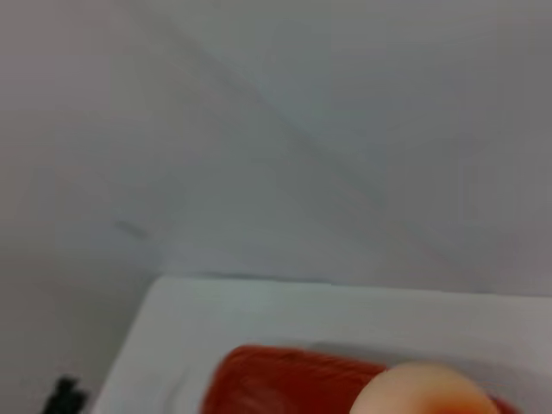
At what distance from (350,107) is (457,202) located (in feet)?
0.38

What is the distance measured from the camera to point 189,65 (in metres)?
0.27

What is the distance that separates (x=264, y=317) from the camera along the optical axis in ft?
2.06

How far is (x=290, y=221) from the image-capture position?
1.399 ft

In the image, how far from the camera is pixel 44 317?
0.90 meters

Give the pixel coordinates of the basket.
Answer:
(285, 379)

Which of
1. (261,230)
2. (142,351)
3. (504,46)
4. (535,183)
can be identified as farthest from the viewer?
(142,351)

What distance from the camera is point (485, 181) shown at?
0.29 m

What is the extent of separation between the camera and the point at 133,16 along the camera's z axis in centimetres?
24.3

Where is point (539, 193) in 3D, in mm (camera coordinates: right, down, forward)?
(142, -8, 291)

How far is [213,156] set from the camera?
35.2cm

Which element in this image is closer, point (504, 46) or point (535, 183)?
point (504, 46)

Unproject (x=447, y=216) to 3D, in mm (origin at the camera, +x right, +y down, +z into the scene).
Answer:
(111, 5, 352)

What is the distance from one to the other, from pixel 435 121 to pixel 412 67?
0.04 metres

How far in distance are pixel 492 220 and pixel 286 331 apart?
1.025 feet

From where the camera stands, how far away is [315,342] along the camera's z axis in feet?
1.82

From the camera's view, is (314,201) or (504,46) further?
(314,201)

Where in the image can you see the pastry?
(431, 392)

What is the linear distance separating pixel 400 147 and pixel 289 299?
1.206ft
